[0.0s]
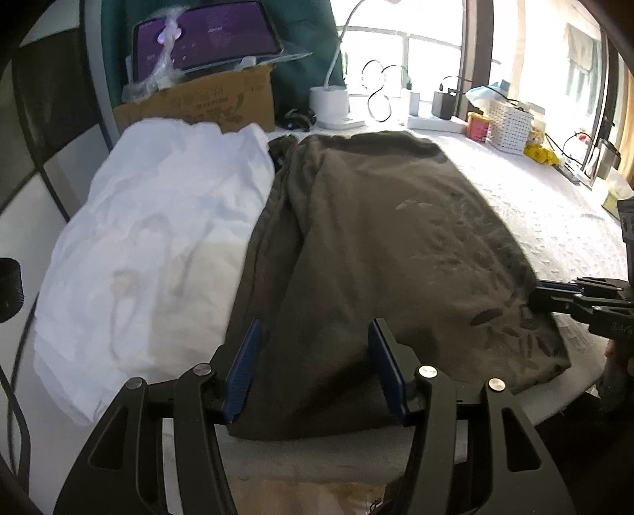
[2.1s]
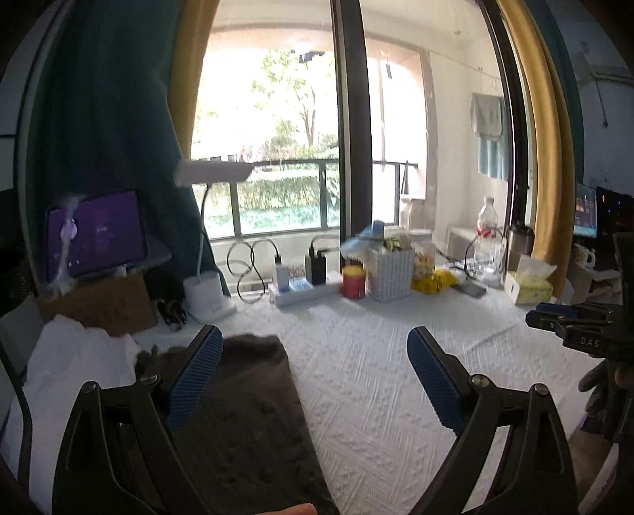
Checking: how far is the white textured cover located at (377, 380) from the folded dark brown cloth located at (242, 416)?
19.6cm
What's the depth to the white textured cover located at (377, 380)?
32.0cm
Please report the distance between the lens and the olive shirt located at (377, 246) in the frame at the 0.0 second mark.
16.7cm
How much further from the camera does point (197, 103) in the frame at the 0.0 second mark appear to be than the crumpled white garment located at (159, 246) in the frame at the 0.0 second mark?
11.6cm
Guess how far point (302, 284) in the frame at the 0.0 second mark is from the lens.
13.8cm
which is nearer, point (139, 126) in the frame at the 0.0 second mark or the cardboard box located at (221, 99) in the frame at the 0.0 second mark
point (139, 126) in the frame at the 0.0 second mark
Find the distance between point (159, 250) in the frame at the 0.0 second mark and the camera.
16.0cm
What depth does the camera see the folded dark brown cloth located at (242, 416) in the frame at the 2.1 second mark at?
25.0cm
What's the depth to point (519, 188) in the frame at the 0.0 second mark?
27.7cm
